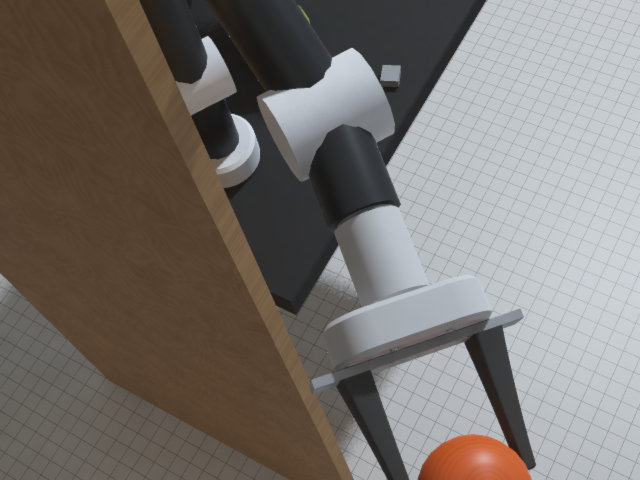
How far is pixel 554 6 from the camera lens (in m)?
2.04

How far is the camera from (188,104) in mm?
851

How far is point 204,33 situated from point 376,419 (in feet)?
2.29

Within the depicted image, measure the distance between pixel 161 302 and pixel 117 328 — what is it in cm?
29.3

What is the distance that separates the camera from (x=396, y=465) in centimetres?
49.4

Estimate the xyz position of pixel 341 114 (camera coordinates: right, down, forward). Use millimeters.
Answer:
(13, -74, 536)

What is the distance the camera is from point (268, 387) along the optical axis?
105.2 centimetres

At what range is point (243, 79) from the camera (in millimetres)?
1040

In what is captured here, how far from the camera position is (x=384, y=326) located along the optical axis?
1.628ft

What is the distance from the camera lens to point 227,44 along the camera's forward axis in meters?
1.07

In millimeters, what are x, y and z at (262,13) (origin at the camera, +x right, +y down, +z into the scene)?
(-34, -132, 532)

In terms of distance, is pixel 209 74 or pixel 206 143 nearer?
pixel 209 74

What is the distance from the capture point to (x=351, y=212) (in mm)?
526

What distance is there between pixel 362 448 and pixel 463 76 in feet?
2.77

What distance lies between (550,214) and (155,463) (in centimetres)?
89.3

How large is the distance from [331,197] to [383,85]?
499 millimetres

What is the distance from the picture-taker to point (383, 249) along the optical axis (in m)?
0.52

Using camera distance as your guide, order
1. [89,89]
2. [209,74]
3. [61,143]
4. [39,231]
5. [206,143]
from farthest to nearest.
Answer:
[39,231]
[206,143]
[209,74]
[61,143]
[89,89]

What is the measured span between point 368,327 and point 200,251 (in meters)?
0.28

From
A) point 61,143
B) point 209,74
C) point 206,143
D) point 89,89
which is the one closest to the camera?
point 89,89

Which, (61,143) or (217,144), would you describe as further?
(217,144)

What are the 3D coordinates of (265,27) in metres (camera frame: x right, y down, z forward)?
(-0.032, -0.124, 0.534)
